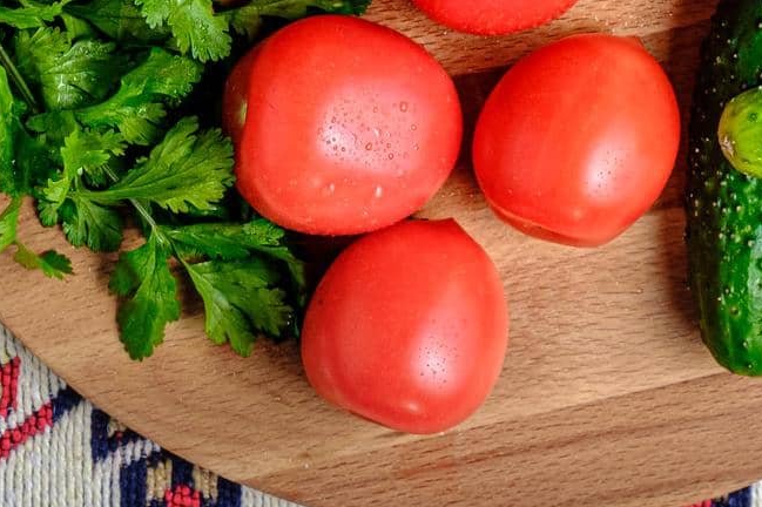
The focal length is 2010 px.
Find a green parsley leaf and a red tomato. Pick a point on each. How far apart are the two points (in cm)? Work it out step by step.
Green parsley leaf: at (180, 171), depth: about 49.2 cm
Red tomato: at (341, 126), depth: about 48.3 cm
Difference in the image plane: about 4.0 cm
Depth difference = 49.2 - 48.3 = 0.9 cm
Straight-line distance = sqrt(difference in the image plane^2 + depth difference^2) = sqrt(4.0^2 + 0.9^2) = 4.1 cm
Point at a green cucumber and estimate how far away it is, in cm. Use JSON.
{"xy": [741, 203], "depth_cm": 49.4}
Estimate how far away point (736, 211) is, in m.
0.49
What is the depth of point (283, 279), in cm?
51.7
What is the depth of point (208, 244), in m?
0.50
